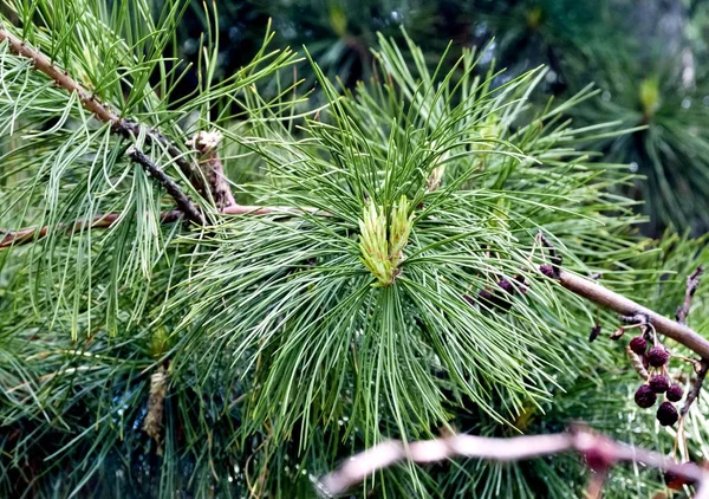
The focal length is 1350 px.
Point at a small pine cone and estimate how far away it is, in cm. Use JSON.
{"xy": [156, 403], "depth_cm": 79.3}
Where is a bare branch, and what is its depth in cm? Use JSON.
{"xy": [168, 186], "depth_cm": 74.7}
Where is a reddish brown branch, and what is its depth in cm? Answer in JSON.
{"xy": [689, 295], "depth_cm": 76.6}
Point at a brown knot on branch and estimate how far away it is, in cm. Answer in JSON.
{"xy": [213, 168], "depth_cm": 78.6}
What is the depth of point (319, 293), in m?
0.710
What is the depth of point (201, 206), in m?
0.759
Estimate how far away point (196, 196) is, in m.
0.764
